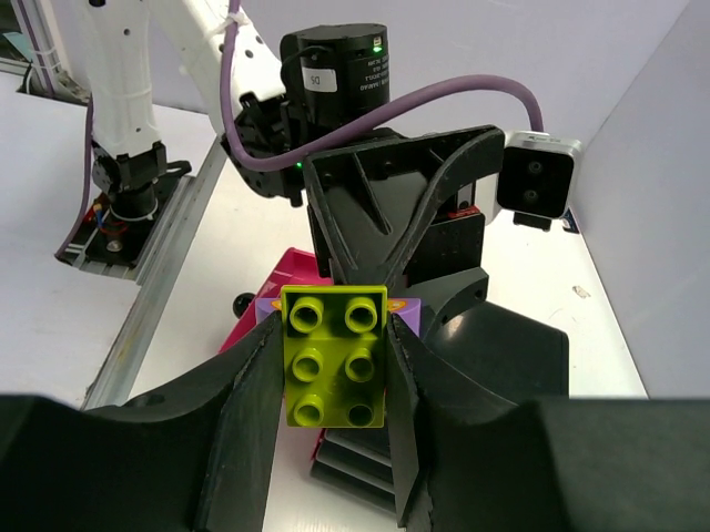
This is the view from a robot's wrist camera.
Tell me the distance from the viewpoint to the surface at x=250, y=267.
Options: 12.8in | 50.4in | 25.4in
25.4in

Range to the yellow-green brick at x=334, y=370?
Options: 2.8in | 9.9in | 5.3in | 18.5in
5.3in

The surface at x=676, y=246 and the surface at x=221, y=156: how much farther off is the second one?
Options: 3.3in | 6.3in
6.3in

Could you check which is nearer to the camera, the surface at x=231, y=242 or the surface at x=347, y=505?
Options: the surface at x=231, y=242 | the surface at x=347, y=505
the surface at x=347, y=505

Tell me the distance from the camera to the surface at x=19, y=145.
Options: 15.0in | 51.9in | 27.9in
27.9in

Find the distance between the surface at x=535, y=274 and the camera.
Options: 10.2in | 29.9in | 17.5in
29.9in

